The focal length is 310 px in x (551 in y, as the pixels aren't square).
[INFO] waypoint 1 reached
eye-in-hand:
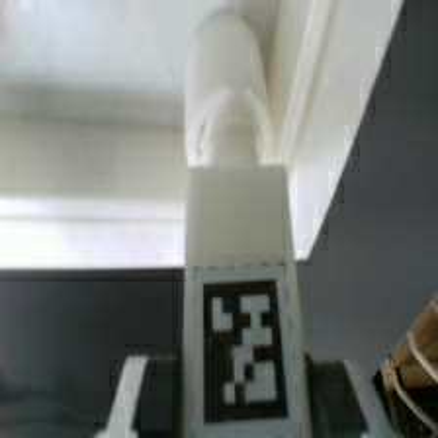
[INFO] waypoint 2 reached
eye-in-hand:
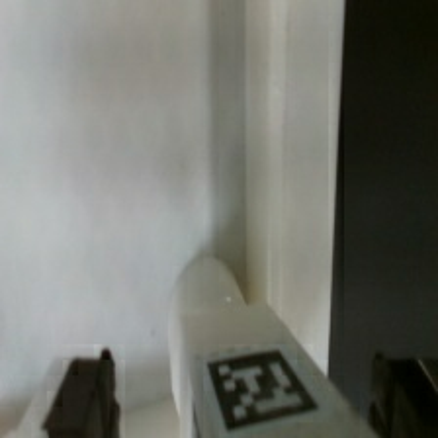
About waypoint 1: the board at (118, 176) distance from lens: 129 mm
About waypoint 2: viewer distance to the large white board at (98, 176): 121 mm
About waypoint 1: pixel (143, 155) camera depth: 135 mm
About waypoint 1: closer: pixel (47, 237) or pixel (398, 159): pixel (47, 237)
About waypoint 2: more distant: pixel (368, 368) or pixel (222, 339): pixel (368, 368)
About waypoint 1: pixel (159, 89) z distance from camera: 133 mm
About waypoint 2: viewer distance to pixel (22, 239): 117 mm
